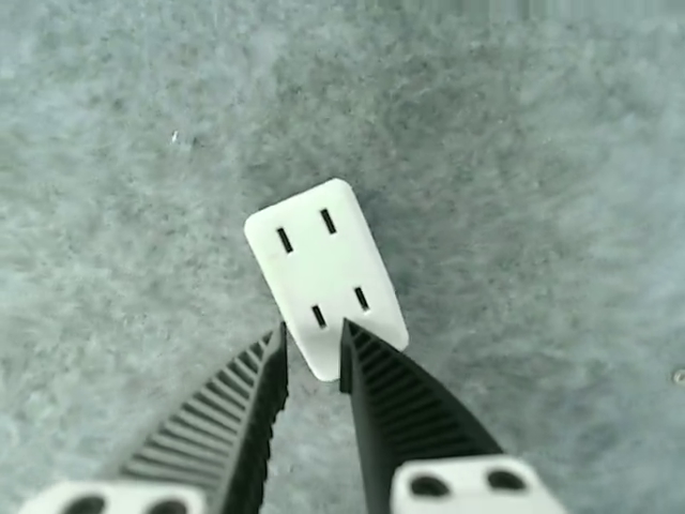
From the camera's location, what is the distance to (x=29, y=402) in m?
0.13

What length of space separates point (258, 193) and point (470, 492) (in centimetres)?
8.9

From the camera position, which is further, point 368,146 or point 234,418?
point 368,146

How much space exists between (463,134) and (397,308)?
0.05 metres

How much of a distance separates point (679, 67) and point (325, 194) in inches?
4.10

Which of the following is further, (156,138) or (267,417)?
(156,138)

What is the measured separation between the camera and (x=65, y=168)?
0.424ft

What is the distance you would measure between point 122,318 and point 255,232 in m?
0.05

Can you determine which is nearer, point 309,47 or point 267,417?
point 267,417

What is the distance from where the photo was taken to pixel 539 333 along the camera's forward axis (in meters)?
0.14

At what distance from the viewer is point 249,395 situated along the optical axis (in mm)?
95

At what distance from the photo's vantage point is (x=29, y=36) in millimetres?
126

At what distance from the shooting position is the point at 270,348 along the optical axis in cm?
11.0

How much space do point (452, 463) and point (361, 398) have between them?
0.03 meters

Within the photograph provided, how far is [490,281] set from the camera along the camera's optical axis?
0.446 feet

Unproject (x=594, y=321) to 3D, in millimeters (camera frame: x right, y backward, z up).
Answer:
(74, -138, -20)

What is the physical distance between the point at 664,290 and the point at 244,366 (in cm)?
11.8

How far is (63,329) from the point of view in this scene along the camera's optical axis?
0.13m

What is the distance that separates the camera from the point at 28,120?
128mm

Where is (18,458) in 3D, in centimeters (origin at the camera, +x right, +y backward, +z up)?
(-8.6, -13.3, -5.6)

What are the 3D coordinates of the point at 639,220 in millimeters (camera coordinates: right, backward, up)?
(85, -136, 9)
